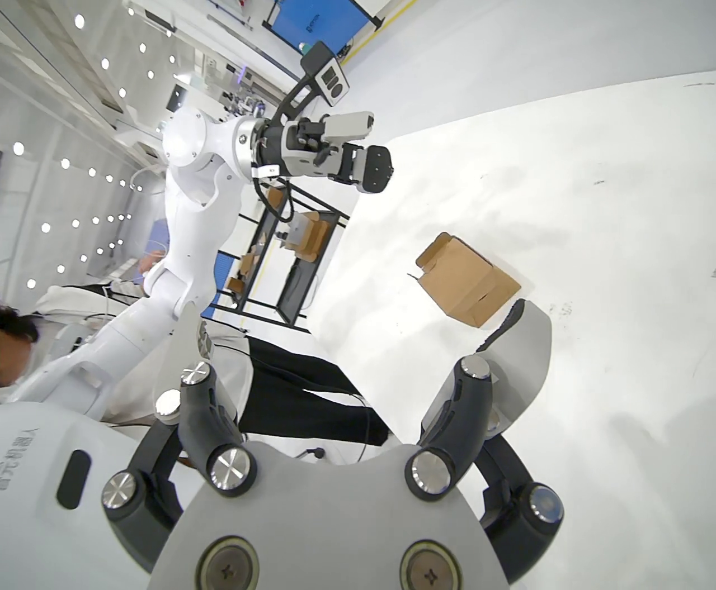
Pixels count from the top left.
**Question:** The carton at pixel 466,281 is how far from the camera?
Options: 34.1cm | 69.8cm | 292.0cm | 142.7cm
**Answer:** 34.1cm

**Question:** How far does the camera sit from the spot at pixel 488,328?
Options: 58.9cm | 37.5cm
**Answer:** 37.5cm

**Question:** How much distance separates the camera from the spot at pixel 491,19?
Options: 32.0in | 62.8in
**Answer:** 62.8in

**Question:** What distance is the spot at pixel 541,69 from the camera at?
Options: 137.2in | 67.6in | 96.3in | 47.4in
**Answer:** 47.4in

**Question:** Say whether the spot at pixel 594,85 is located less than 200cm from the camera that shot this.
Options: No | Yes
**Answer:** Yes

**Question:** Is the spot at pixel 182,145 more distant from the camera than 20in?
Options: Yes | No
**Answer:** No

